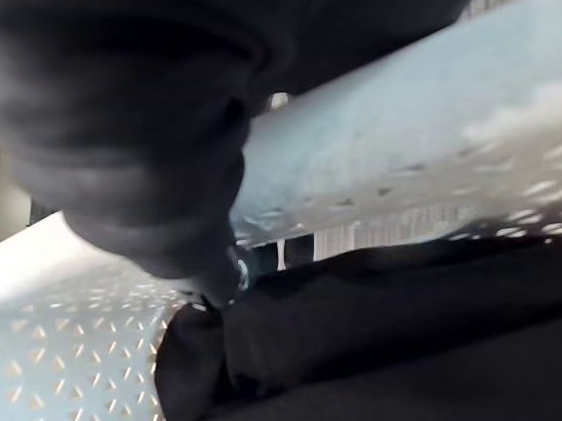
which is deeper the black garment at (x=418, y=344) or pixel (x=312, y=105)
the black garment at (x=418, y=344)
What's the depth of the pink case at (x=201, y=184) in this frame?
I don't see a pink case.
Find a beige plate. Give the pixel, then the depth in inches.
No beige plate in view, so I can't say.
